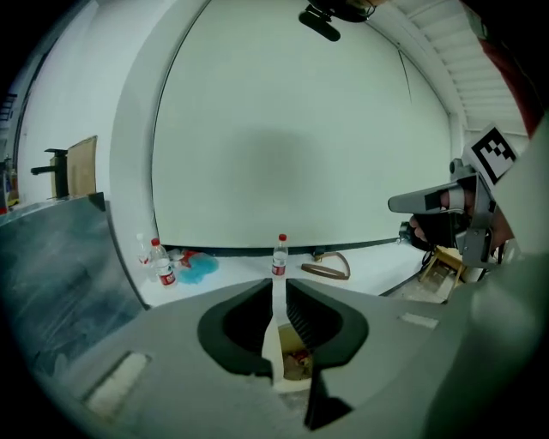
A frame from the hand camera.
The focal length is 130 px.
Input: 90 centimeters — is the spot at (x=248, y=117) closer than that to the camera? (yes/no)
Output: Yes
Input: Say which is more distant from the camera: the spot at (x=211, y=243) or the spot at (x=270, y=105).
Output: spot at (x=211, y=243)
Input: Say the depth of the spot at (x=232, y=237). [centimeters] Leave out the unit.
Output: 58.3
